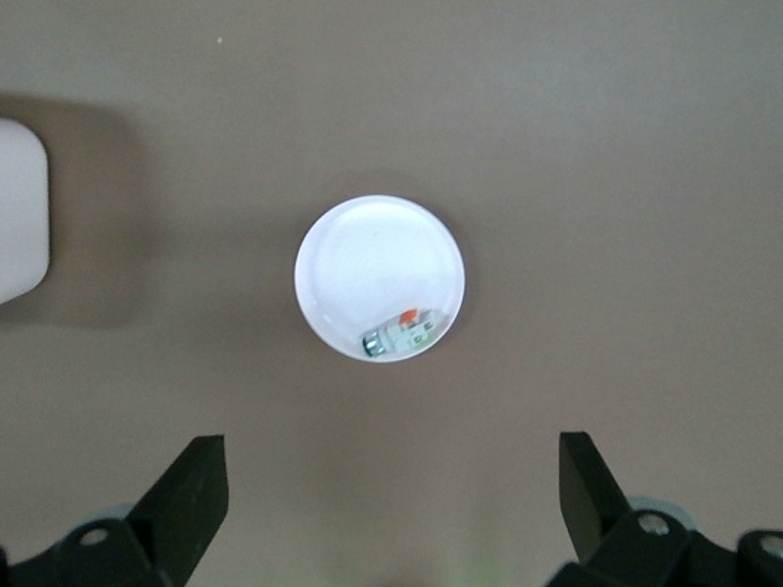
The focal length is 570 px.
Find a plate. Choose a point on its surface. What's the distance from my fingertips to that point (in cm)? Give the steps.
Where the fingertips would meet: pixel (393, 444), depth ≈ 16.4 cm
Plate: pixel (379, 275), depth ≈ 63.0 cm
Forward = object depth - fingertip depth = 63.0 - 16.4 = 46.6 cm
Right of the fingertips ≈ -4.6 cm
Down from the fingertips ≈ -1.8 cm
Distance = √(forward² + right² + down²) = √(46.6² + (-4.6)² + (-1.8)²) = 46.9 cm
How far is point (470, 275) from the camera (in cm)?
62.7
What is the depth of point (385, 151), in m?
0.610
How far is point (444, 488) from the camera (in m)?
0.670
